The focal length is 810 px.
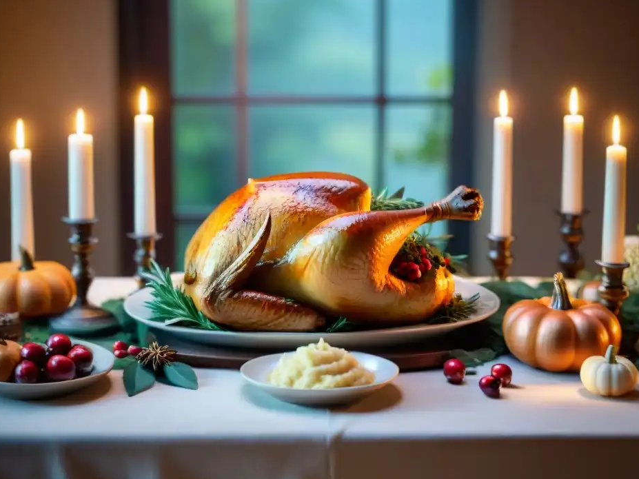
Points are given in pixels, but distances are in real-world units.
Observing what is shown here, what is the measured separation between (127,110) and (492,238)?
1.46 m

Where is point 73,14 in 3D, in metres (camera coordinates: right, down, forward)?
(-0.75, -0.69, 2.47)

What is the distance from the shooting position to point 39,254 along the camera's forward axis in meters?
2.57

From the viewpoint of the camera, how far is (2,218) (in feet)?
8.26

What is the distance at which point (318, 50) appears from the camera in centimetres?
275

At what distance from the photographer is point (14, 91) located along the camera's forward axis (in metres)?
2.48

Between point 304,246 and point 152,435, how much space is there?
0.36 meters

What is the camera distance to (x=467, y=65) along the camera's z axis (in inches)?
106

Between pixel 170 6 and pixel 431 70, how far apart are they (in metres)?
0.89

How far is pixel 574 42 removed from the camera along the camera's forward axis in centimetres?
254

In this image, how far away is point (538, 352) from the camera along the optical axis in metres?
1.10

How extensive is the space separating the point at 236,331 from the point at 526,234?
1699mm

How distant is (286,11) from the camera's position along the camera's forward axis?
2.71 meters

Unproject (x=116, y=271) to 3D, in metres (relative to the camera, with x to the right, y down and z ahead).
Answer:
(-0.65, 0.10, 2.61)

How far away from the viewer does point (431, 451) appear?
0.88m

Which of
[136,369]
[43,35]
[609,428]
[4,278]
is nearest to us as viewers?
[609,428]

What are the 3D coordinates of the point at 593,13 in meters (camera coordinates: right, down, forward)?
(0.86, -0.71, 2.53)

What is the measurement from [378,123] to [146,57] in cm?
79

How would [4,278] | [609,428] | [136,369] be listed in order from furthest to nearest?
[4,278] > [136,369] > [609,428]

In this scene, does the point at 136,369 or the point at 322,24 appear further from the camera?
the point at 322,24

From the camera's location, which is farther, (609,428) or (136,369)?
(136,369)

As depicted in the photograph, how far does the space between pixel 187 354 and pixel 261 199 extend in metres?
0.25

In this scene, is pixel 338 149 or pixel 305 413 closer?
pixel 305 413
